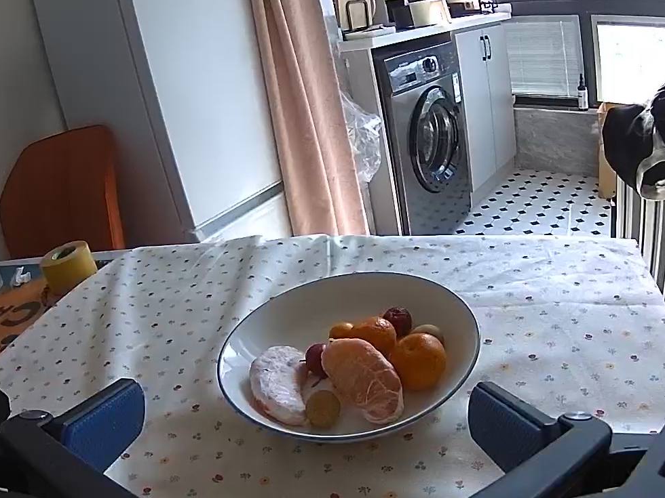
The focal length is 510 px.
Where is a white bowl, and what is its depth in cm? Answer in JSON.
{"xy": [290, 310], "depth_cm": 46.6}
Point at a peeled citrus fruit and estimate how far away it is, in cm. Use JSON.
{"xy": [364, 375], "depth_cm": 35.5}
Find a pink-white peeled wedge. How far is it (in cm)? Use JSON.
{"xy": [279, 385], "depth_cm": 38.1}
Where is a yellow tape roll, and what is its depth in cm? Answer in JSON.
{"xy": [69, 266], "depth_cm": 67.1}
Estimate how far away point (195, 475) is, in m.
0.341
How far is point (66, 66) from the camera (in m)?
1.277
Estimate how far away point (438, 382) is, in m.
0.362
